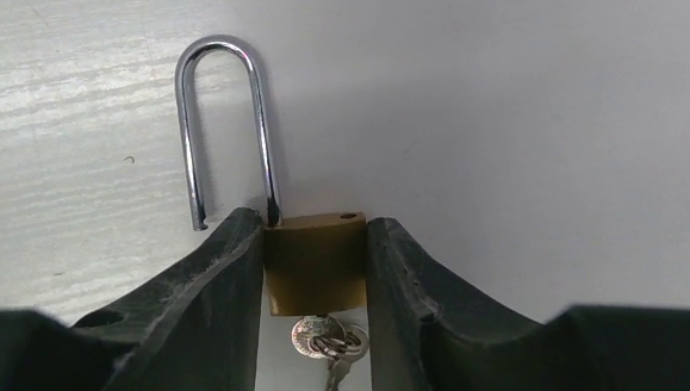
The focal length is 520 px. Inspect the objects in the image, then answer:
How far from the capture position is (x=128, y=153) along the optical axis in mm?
147

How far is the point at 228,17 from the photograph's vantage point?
0.463 feet

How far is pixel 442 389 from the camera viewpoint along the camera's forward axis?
0.06 meters

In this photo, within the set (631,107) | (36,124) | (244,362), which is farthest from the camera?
(631,107)

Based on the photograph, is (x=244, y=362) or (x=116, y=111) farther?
(x=116, y=111)

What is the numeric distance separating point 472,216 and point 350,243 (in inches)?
1.76

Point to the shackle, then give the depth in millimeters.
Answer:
(223, 118), 148 millimeters

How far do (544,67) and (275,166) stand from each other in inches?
3.45

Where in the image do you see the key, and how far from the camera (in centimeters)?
[330, 349], 16.3 centimeters

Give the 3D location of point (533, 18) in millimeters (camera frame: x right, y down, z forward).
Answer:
(57, -53, 154)

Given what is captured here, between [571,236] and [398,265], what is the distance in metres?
0.10

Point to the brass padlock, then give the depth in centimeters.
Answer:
[314, 266], 14.6 centimeters

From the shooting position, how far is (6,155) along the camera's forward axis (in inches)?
5.58

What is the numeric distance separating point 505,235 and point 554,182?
0.075 ft

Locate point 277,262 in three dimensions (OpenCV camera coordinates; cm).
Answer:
(-1.9, 1.9, 14.5)

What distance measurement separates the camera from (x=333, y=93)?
151 millimetres

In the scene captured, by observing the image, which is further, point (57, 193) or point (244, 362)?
point (57, 193)

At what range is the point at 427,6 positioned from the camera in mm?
148

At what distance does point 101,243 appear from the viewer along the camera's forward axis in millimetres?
152

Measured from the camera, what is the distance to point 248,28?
14.3 centimetres
